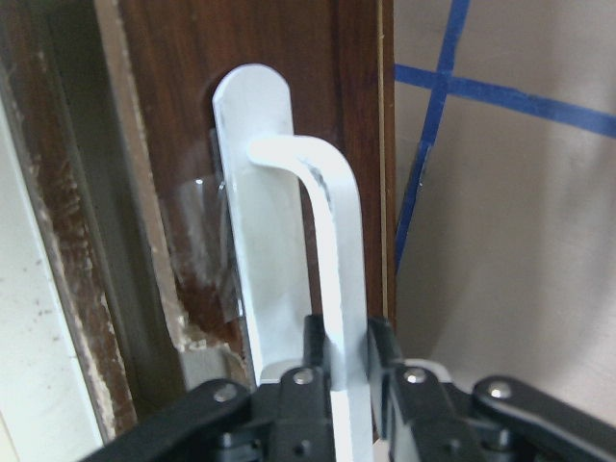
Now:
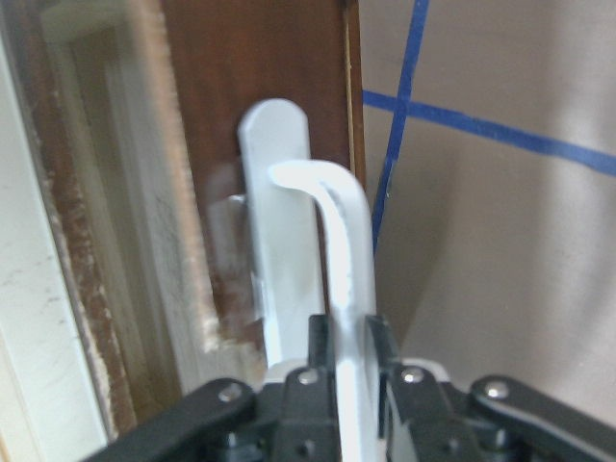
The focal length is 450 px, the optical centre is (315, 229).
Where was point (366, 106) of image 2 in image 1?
[399, 82]
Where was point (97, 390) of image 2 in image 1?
[99, 418]
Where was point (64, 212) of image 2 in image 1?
[54, 206]
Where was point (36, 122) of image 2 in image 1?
[17, 93]
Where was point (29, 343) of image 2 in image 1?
[15, 366]
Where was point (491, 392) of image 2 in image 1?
on the gripper
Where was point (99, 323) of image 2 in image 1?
[101, 340]
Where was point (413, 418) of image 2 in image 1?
on the gripper
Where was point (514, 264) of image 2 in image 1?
[571, 262]
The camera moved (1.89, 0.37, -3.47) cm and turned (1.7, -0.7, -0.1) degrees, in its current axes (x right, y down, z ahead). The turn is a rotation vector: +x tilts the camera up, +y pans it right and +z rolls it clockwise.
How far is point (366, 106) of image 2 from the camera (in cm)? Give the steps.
In image 1: (399, 82)
Lens distortion: small
Corrected for the turn = (399, 82) rotated by (-1.7, 0.7, 0.1) degrees = (404, 96)
Disparity in x = 404 - 366 = 38 px
Pixels from centre = 404 - 315 = 89 px
Depth = (focal length · move right - pixels from centre · move ahead) / disparity = (450 · 1.89 - 89 · (-3.47)) / 38 = (850.5 - (-308.83)) / 38 = 1159.33 / 38 = 30.5 cm
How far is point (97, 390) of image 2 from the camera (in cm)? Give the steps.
In image 1: (99, 418)
Lens distortion: small
Corrected for the turn = (99, 418) rotated by (-1.7, 0.7, 0.1) degrees = (103, 432)
Disparity in y = 432 - 390 = 42 px
Pixels from centre = 432 - 229 = 203 px
Depth = (focal length · move down - pixels from centre · move ahead) / disparity = (450 · 0.37 - 203 · (-3.47)) / 42 = (166.5 - (-704.41)) / 42 = 870.91 / 42 = 20.7 cm
